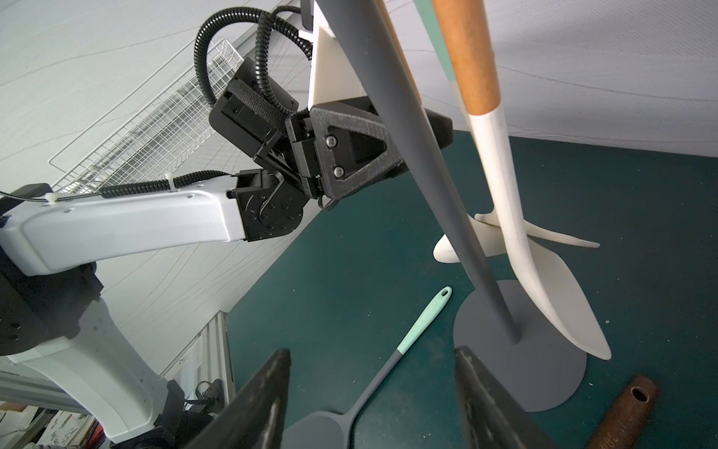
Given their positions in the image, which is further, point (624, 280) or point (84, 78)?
point (84, 78)

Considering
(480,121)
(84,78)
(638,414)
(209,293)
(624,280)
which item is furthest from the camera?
(209,293)

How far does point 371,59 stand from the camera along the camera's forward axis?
105 mm

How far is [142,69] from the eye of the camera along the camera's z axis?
47.8cm

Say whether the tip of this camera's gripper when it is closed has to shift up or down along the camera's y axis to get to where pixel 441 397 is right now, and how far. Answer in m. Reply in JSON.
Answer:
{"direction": "down", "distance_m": 0.155}

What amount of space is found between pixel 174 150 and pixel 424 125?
0.590m

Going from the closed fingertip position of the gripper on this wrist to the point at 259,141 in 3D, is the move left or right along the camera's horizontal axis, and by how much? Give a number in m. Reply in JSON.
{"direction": "left", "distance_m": 0.093}

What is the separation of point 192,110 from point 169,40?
0.391 ft

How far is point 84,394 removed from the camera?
0.311 meters

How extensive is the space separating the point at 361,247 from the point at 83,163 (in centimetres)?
54.7

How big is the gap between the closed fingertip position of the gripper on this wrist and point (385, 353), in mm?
321

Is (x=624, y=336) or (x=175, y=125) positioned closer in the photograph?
(x=624, y=336)

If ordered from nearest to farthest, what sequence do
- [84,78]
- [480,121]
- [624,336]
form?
1. [480,121]
2. [624,336]
3. [84,78]

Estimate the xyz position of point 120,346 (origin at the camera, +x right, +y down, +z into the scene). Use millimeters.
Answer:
(-315, 151, 321)

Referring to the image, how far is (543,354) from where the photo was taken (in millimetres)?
283

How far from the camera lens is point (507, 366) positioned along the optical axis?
293mm

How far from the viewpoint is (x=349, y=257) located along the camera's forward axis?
556 millimetres

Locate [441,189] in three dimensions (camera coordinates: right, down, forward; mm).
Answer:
(46, -17, 157)

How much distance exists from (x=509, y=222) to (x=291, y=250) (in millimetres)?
618

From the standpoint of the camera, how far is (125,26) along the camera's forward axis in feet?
1.482

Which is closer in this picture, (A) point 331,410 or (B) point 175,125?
(A) point 331,410

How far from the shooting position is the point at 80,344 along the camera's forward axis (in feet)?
0.932

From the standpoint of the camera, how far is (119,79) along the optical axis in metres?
0.465

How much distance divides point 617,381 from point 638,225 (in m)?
0.182

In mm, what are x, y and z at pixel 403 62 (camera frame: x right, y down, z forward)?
(16, -65, 113)

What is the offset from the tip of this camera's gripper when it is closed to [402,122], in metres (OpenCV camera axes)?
(0.017, -0.095, 0.029)

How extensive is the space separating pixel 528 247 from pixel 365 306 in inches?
12.83
